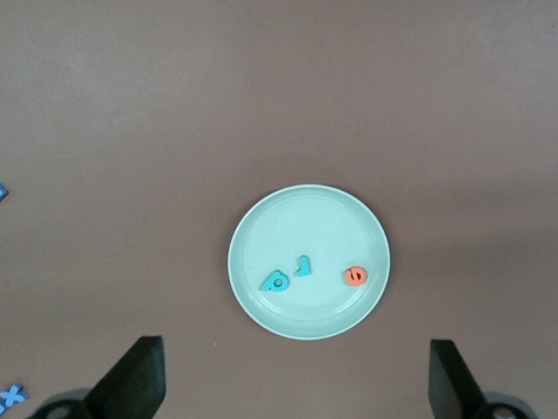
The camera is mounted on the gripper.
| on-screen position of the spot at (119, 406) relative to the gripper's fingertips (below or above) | below |
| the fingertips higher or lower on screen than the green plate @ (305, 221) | lower |
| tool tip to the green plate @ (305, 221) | 40.3 cm |
